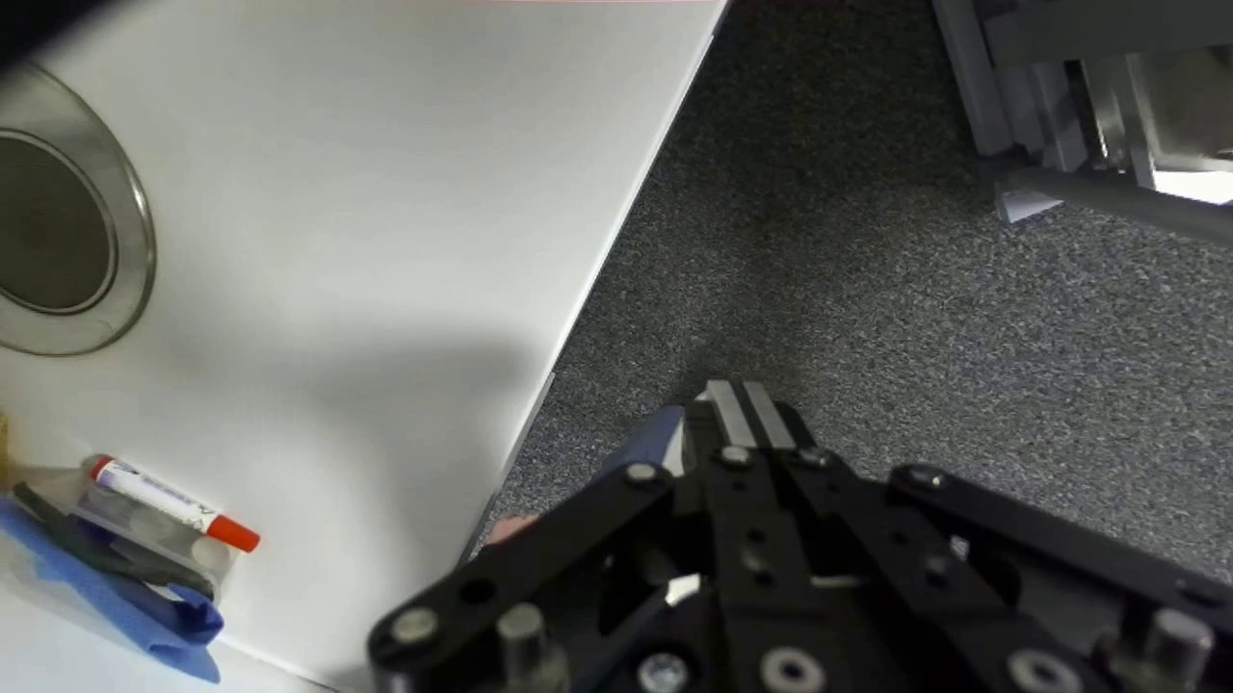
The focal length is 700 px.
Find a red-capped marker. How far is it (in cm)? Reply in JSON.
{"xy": [113, 473], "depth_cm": 54.9}
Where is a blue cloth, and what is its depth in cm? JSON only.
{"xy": [169, 627], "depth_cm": 48.6}
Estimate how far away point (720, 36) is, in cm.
127.1
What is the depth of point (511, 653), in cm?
8.5
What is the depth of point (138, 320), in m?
0.514
